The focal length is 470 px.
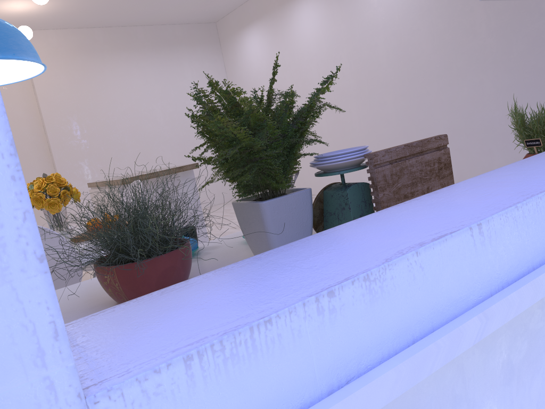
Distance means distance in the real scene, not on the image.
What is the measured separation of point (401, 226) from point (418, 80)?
4.68 metres

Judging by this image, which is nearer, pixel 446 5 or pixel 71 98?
pixel 446 5

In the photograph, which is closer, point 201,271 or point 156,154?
point 201,271

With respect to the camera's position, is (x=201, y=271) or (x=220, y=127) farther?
(x=201, y=271)

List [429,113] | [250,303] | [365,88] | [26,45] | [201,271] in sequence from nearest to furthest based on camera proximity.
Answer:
[250,303]
[201,271]
[26,45]
[429,113]
[365,88]

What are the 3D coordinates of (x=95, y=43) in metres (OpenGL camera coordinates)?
(-2.54, 2.30, -6.75)

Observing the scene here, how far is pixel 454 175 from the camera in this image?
479cm

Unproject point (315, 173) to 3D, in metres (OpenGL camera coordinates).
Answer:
(0.11, 0.08, -1.22)

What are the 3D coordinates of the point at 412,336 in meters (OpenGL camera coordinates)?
(0.14, -0.13, -0.46)

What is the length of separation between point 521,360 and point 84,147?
21.8ft

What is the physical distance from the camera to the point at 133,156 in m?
7.08

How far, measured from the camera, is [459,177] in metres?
4.74

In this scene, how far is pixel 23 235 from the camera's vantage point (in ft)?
0.91

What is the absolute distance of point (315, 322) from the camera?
0.40m

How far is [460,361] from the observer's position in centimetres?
85

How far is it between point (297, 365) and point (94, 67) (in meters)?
7.17

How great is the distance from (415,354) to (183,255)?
0.77 meters

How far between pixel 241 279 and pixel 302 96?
6166mm

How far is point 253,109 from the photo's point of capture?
3.48 feet

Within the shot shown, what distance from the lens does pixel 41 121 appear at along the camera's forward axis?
6.51m

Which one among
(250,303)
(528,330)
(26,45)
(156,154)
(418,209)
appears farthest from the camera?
(156,154)

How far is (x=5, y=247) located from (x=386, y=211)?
1.70 feet

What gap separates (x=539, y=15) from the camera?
378 centimetres
